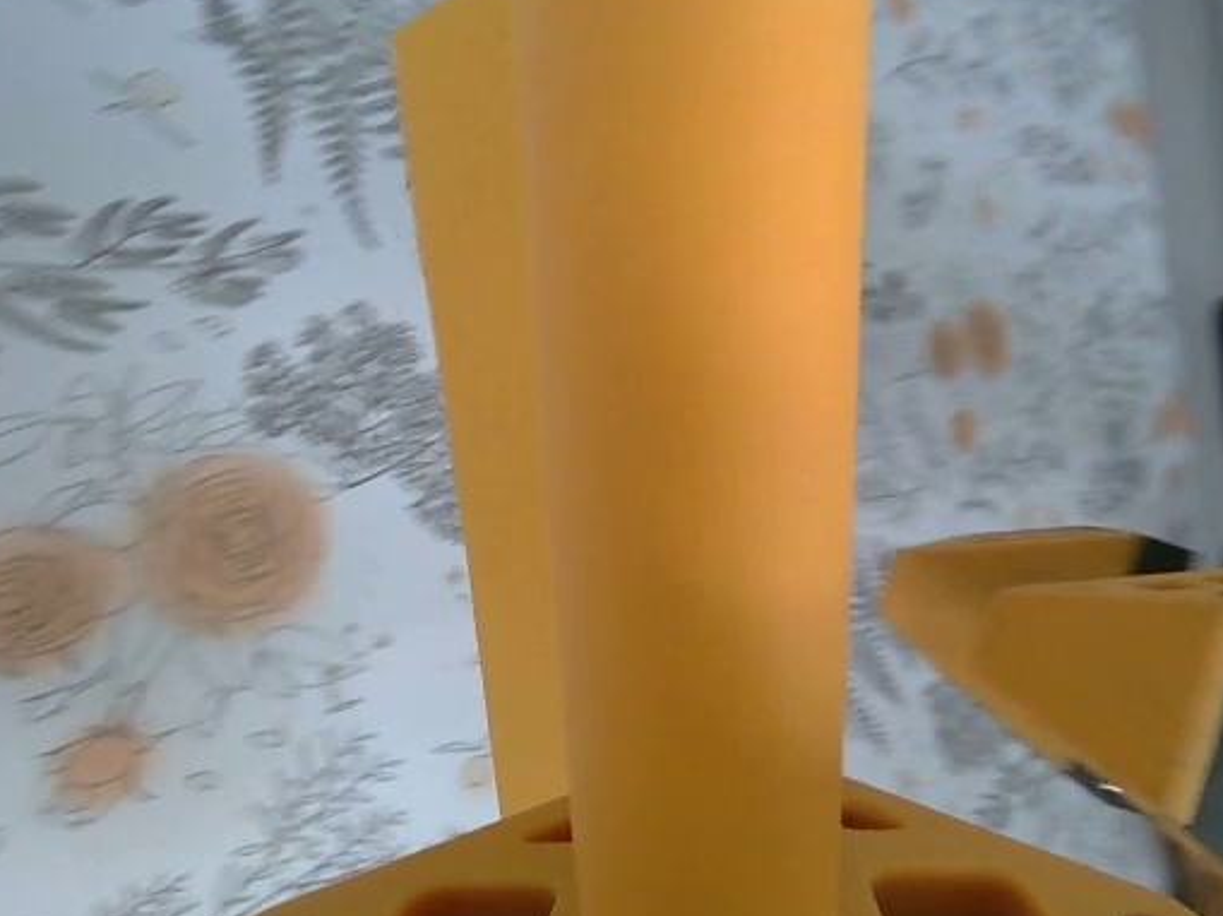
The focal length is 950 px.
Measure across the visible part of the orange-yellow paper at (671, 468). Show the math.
Physical size ≈ 1.6 cm
Endpoints: (549, 468), (851, 468)
Size in the image = 851 − 549 = 302 px
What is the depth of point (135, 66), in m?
0.21
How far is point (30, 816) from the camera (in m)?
0.19
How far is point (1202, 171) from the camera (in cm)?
68.3
